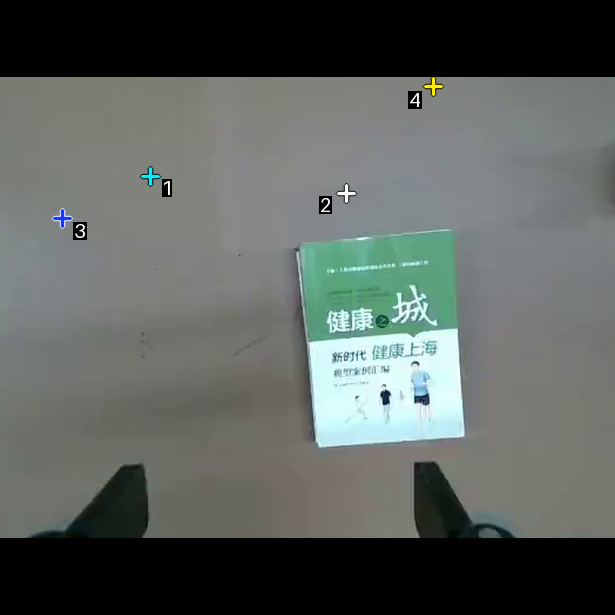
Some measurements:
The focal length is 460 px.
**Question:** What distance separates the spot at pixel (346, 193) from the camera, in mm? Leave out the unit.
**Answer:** 548

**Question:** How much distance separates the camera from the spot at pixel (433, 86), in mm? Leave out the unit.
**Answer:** 538

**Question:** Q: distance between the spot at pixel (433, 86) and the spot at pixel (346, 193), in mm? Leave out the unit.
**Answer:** 163

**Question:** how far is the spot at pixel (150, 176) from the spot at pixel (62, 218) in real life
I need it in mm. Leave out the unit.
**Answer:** 120

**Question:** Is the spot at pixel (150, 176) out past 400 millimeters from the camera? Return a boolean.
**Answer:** true

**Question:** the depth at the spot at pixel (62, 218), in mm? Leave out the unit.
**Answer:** 551

